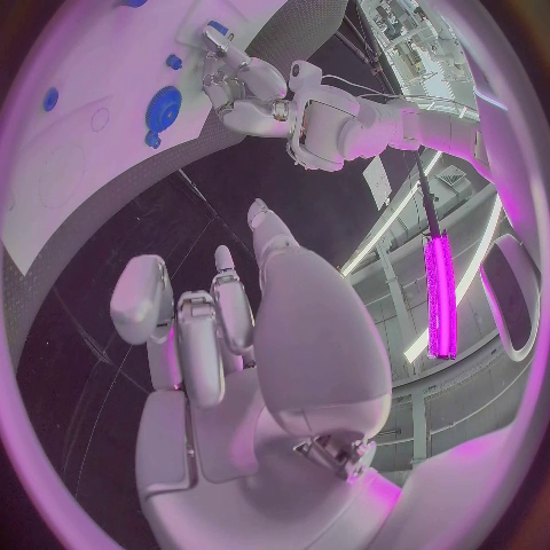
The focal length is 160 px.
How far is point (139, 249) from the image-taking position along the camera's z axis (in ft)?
1.918

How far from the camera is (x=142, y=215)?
616 mm

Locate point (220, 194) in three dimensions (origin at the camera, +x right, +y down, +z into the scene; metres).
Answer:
(-0.327, -0.425, 0.935)

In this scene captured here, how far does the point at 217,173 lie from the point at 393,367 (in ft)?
10.114

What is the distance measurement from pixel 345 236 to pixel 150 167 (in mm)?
1229

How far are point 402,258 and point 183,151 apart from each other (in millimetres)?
3420

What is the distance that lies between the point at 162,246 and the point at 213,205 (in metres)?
0.424

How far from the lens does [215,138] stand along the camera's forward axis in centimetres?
38.4

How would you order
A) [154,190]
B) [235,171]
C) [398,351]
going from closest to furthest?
1. [154,190]
2. [235,171]
3. [398,351]

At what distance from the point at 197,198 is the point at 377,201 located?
1.328 meters

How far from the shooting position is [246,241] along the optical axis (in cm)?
108.2

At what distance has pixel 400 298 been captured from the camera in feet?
5.700

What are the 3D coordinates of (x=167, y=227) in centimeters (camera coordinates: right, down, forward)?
(-55.8, -20.5, 71.7)

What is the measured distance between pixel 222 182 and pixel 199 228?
0.932 feet

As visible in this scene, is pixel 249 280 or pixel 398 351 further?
pixel 398 351

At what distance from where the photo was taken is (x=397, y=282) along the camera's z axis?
1.880 meters

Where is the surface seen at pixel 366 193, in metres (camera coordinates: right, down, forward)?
(0.727, -0.495, 0.976)

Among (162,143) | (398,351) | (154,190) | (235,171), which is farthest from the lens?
(398,351)

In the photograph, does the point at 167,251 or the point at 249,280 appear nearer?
the point at 167,251

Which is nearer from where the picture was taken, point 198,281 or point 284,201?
point 198,281

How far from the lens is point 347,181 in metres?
0.941

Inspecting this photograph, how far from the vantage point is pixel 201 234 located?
858mm

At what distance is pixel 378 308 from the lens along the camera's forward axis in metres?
2.433
